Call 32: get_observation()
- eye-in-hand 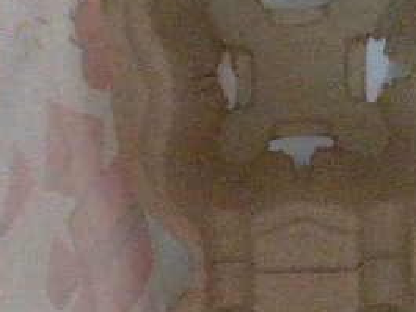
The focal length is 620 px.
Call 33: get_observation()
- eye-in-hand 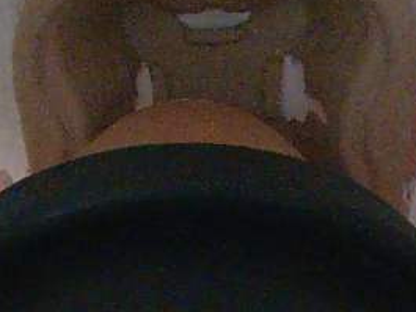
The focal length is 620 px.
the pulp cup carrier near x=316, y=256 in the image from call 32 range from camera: 183 millimetres
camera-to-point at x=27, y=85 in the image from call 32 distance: 152 millimetres
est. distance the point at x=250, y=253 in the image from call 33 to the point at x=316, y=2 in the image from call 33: 119 millimetres
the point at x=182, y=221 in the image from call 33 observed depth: 67 millimetres
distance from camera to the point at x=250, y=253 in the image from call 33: 64 millimetres
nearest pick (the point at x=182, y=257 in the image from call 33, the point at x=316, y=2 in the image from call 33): the point at x=182, y=257 in the image from call 33
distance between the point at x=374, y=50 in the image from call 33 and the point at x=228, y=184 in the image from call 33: 103 millimetres
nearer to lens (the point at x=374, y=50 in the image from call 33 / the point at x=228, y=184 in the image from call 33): the point at x=228, y=184 in the image from call 33
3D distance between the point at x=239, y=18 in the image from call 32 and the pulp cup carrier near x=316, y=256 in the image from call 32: 83 millimetres
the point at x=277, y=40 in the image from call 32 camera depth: 216 millimetres
